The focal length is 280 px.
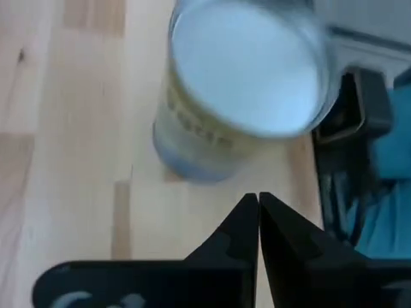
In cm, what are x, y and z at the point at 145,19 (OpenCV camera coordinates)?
(-4.0, -9.2, 19.4)

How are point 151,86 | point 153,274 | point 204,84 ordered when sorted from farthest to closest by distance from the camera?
point 151,86, point 204,84, point 153,274

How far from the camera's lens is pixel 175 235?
164mm

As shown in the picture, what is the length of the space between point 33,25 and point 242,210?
0.174 meters

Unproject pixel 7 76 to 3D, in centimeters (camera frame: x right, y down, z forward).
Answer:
(-11.0, -4.3, 16.5)

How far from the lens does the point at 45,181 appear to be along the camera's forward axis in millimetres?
156

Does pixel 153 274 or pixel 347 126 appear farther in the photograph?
pixel 347 126

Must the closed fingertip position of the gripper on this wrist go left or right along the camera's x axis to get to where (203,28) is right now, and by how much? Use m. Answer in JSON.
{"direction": "left", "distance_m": 0.021}

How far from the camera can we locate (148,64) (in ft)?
0.611

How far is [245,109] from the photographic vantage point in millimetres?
97

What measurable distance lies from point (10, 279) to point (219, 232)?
0.128m

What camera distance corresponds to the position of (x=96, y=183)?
16.2 centimetres

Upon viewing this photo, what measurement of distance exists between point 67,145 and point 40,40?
67 millimetres

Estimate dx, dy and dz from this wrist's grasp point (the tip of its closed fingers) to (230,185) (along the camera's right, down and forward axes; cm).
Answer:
(-0.4, 0.0, 7.1)

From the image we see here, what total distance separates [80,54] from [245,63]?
12.2 cm

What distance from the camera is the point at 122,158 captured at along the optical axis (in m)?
0.168

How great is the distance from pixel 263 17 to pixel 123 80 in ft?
0.343

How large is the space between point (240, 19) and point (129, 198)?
112 millimetres

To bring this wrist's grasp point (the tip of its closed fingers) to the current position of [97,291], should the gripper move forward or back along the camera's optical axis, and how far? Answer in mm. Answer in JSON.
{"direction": "back", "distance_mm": 70}

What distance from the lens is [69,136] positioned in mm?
165

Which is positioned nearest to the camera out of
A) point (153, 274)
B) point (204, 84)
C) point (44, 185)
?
point (153, 274)

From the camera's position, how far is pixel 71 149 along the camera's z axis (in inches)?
6.43

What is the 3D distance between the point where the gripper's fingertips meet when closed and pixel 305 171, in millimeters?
100

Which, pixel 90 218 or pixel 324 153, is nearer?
pixel 90 218

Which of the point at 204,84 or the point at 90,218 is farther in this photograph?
the point at 90,218

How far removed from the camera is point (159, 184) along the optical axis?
0.169 meters

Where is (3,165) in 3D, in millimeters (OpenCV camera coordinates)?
(-105, 6, 154)
